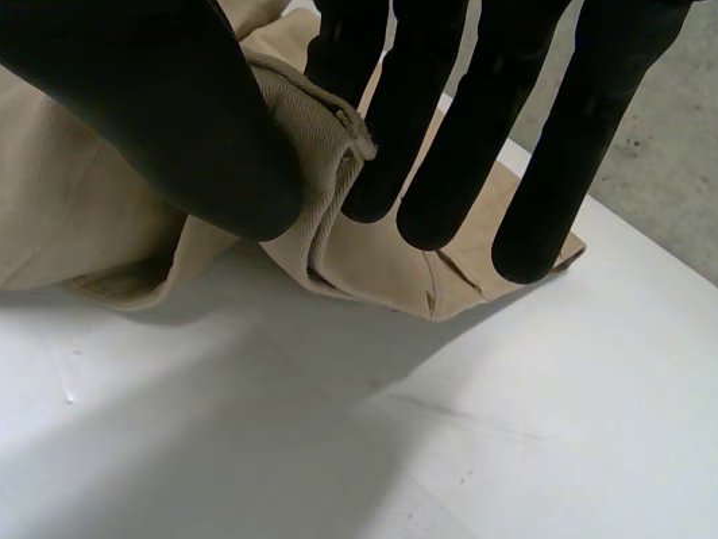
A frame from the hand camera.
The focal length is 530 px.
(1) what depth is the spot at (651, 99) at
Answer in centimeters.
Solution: Around 58.4 centimetres
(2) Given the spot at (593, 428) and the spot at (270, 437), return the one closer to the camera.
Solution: The spot at (270, 437)
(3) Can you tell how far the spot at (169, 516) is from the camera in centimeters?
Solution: Around 14.8 centimetres
